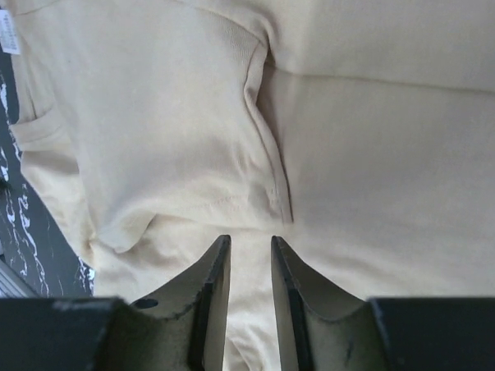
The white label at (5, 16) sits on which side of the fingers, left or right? left
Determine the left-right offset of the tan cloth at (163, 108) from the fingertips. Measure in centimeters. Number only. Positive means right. -5.2
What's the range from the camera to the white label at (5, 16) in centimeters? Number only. 25.5
